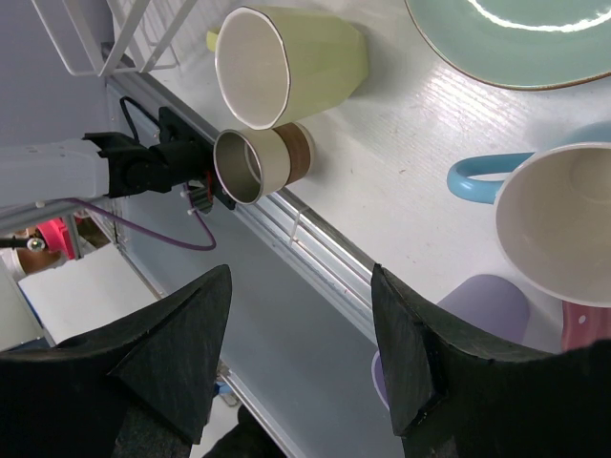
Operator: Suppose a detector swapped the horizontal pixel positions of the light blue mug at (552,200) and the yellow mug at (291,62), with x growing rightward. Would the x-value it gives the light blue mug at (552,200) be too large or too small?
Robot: too small
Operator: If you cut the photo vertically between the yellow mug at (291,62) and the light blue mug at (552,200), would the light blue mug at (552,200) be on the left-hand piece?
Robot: no
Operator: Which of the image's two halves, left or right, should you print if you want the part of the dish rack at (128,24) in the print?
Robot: left
